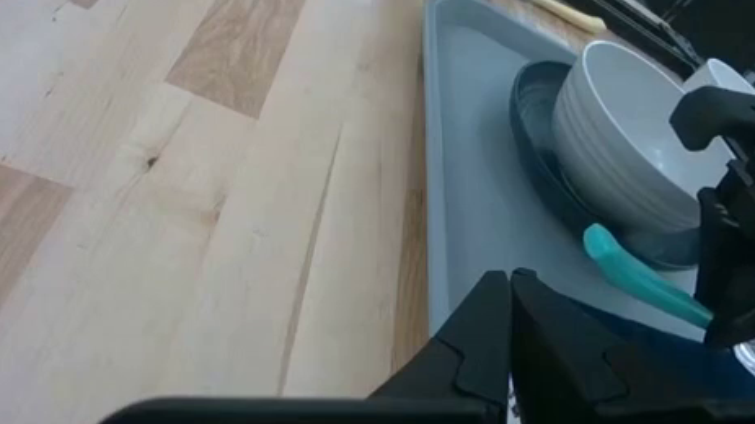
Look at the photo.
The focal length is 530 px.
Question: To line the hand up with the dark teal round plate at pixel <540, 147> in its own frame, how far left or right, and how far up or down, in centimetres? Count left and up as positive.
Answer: (-4.8, -4.3)

